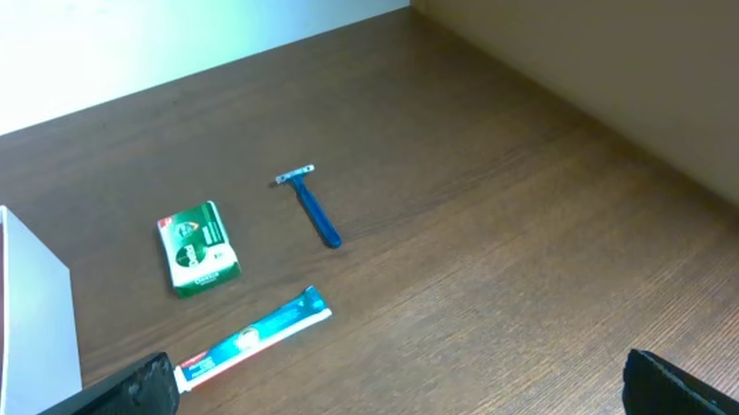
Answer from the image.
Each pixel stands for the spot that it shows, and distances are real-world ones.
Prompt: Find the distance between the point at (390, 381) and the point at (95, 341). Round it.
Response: 26 centimetres

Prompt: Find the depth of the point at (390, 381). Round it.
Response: 35 centimetres

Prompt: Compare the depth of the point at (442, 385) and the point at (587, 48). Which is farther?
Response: The point at (587, 48)

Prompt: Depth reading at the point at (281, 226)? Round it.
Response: 46 centimetres

